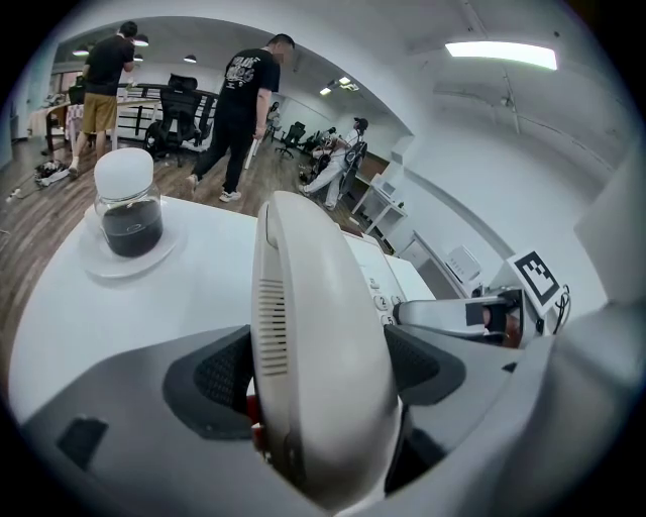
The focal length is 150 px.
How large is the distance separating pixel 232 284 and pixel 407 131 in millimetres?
3635

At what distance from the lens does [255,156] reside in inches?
110.18

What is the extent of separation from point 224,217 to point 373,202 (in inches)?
138.09

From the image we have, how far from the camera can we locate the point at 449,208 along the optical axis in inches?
74.07

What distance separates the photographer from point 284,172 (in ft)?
9.509

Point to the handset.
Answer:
(313, 343)

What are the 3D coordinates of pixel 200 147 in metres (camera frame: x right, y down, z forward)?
(-1.875, -1.641, 1.672)

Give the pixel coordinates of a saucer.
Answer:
[95, 266]

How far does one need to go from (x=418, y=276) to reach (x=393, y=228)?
2.543m

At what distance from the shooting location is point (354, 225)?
2.737m

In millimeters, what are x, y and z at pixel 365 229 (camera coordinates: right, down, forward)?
(857, -488, 2910)

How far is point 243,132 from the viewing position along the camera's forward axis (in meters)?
1.010

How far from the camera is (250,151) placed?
1957mm

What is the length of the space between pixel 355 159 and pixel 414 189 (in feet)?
4.142

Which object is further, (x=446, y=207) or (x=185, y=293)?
(x=446, y=207)

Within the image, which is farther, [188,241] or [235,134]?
[235,134]

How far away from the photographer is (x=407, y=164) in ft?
8.263

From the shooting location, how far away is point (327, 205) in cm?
258.7

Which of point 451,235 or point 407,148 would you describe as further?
point 407,148
